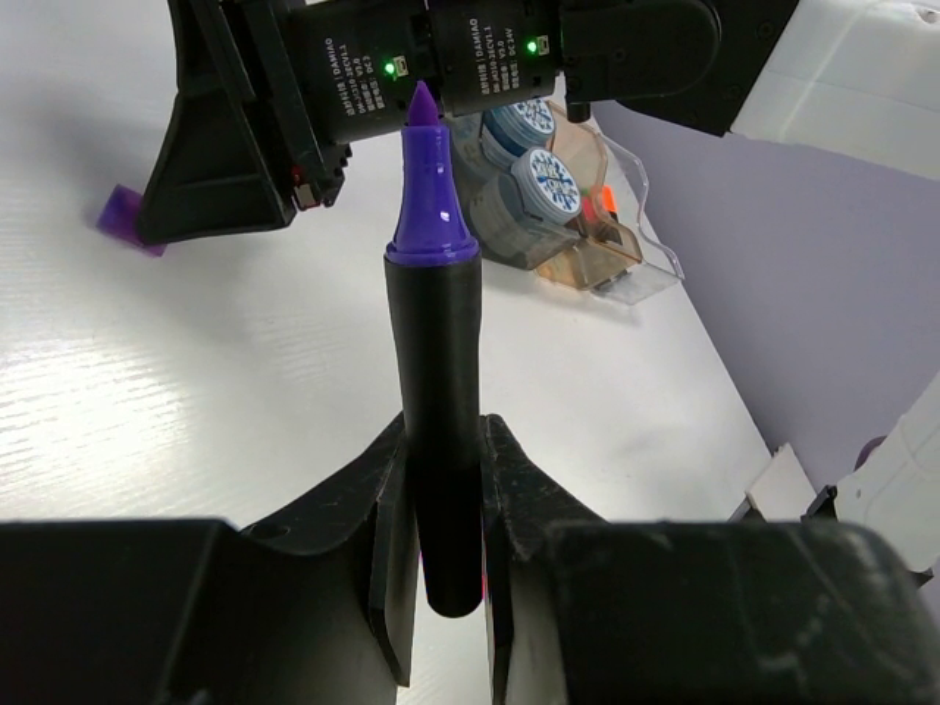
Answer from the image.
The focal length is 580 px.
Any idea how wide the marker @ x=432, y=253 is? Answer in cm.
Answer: 1.4 cm
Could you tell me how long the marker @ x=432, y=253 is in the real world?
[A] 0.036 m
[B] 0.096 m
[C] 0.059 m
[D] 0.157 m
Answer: B
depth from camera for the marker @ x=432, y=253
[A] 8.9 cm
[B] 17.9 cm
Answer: A
